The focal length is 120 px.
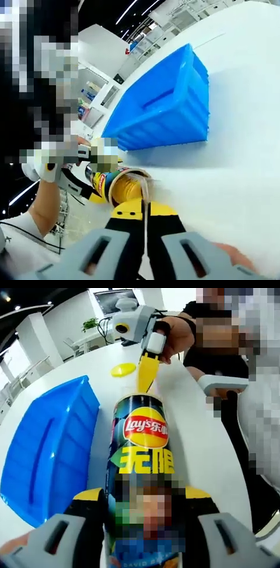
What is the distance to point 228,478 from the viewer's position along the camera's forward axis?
11.7 cm

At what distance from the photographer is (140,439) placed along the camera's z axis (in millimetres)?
100

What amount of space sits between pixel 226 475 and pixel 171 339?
0.736 feet

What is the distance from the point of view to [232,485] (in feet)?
0.359

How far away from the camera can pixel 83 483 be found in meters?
0.142

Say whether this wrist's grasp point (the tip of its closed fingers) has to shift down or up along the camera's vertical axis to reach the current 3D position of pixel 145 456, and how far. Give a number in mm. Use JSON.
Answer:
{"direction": "up", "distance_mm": 32}

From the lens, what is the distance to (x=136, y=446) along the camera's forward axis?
0.314 feet

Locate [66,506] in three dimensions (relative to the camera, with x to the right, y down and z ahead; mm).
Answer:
(-79, 83, 94)

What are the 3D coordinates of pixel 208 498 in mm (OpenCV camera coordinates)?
(51, 53, 71)

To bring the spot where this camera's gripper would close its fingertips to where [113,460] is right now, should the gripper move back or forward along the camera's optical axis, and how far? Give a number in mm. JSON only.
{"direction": "back", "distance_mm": 27}

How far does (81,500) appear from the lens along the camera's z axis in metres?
0.073

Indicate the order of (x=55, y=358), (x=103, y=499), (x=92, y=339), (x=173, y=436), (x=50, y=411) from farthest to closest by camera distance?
(x=55, y=358)
(x=92, y=339)
(x=50, y=411)
(x=173, y=436)
(x=103, y=499)

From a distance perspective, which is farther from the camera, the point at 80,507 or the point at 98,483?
the point at 98,483

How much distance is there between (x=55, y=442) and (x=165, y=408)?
172mm

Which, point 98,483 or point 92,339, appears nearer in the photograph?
point 98,483

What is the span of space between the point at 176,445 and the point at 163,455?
71 mm

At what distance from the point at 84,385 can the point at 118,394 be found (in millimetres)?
88

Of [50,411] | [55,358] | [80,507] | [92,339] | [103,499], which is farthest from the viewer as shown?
[55,358]

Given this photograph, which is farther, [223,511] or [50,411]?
[50,411]

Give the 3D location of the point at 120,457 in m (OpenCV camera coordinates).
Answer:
(-0.015, 0.023, 0.094)

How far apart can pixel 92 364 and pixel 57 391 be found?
28.8 centimetres

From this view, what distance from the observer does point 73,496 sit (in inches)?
4.44

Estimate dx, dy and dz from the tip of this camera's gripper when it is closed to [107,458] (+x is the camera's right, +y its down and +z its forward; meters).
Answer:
(-0.046, -0.009, 0.045)

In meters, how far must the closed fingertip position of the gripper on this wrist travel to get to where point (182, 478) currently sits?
0.053

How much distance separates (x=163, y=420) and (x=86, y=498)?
10.0cm

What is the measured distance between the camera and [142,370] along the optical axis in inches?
5.68

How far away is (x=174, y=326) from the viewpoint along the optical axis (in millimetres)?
150
